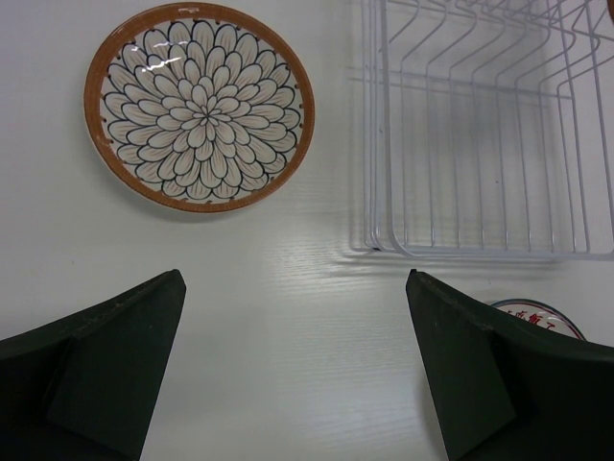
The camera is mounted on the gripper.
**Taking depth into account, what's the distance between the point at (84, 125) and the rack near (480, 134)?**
~42.1 cm

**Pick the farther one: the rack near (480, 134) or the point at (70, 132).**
The rack near (480, 134), I'd say.

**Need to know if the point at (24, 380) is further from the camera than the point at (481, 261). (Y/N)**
N

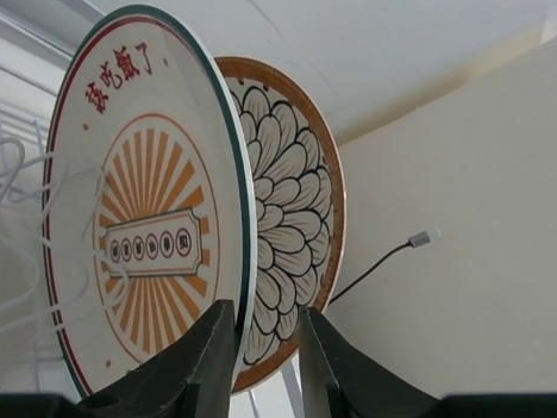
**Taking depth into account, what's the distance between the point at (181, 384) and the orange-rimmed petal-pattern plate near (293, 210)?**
~19.0 cm

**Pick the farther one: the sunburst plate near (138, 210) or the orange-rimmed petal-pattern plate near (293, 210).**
The orange-rimmed petal-pattern plate, I'd say.

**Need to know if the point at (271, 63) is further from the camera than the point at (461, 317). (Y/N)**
N

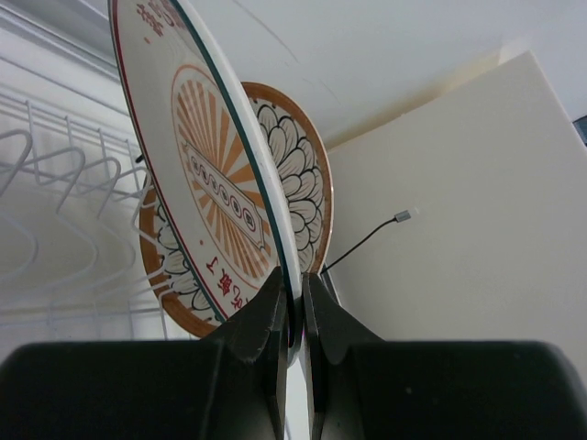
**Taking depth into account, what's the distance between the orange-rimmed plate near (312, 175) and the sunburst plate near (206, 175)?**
~8.8 cm

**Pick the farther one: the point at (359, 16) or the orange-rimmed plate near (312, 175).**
The point at (359, 16), I'd say.

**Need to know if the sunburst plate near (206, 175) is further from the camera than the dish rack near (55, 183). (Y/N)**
N

